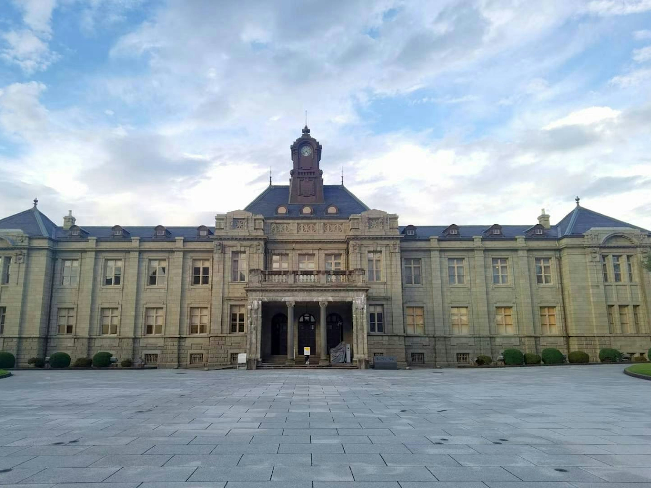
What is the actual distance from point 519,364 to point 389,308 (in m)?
11.2

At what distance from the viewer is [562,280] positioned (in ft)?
150

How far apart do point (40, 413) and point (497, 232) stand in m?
42.7

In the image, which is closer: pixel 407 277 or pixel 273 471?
pixel 273 471

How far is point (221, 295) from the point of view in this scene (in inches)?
1638

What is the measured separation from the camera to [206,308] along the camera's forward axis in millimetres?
44101

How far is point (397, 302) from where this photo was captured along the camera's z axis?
4180 centimetres

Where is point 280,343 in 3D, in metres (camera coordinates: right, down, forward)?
(-4.03, 8.97, 42.71)

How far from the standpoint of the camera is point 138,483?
22.0 ft

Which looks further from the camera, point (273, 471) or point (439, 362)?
point (439, 362)

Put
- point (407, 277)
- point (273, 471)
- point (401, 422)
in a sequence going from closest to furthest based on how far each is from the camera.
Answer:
point (273, 471) → point (401, 422) → point (407, 277)

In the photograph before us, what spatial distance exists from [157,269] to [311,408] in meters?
34.7

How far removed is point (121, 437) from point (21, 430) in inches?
109

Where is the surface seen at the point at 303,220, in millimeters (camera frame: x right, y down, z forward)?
(-2080, -2154, 44208)

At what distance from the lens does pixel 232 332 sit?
41404 millimetres

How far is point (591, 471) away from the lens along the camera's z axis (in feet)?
24.7

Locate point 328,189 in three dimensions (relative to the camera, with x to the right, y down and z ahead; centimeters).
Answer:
(27, -580, 5053)

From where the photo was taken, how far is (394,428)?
11.1 metres

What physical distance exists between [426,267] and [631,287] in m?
18.4

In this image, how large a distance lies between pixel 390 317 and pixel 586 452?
32.8 metres

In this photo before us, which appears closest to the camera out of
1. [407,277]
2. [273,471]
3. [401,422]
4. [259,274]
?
[273,471]

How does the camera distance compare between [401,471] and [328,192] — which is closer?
[401,471]

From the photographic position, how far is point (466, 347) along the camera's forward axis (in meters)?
43.4
